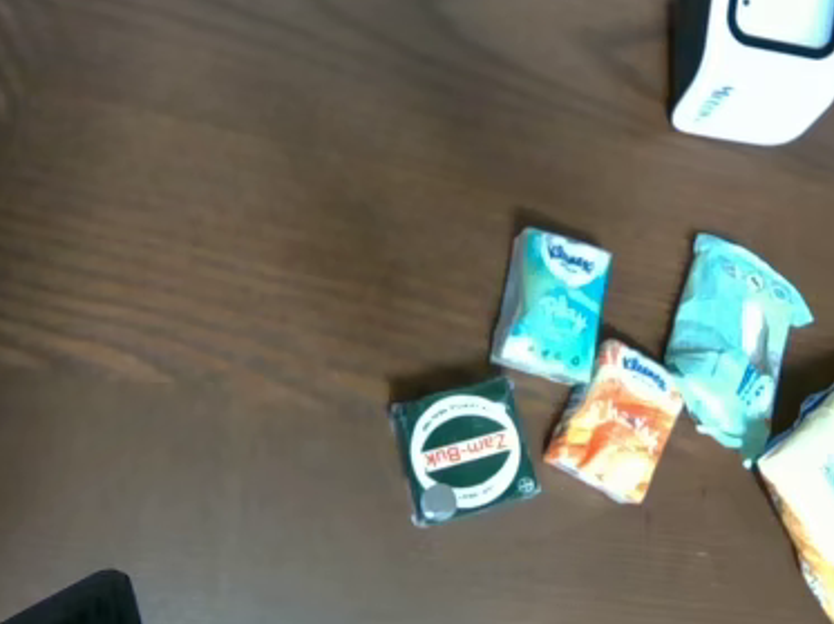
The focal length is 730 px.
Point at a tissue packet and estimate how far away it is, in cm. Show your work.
Pixel: (551, 314)
Edge pixels: (538, 375), (567, 237)
Size in pixels = sqrt((567 - 538)^2 + (375 - 237)^2) = 141 px
True size ≈ 7.6 cm
Depth = focal length * true size / size in pixels = 730 * 7.6 / 141 = 39.3 cm
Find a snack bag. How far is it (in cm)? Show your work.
Pixel: (620, 419)
Edge pixels: (591, 483), (647, 359)
Size in pixels = sqrt((647 - 591)^2 + (483 - 359)^2) = 136 px
True size ≈ 7.3 cm
Depth = focal length * true size / size in pixels = 730 * 7.3 / 136 = 39.2 cm
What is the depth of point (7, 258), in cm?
35.5
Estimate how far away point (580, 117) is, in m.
0.442
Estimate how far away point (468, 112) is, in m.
0.426
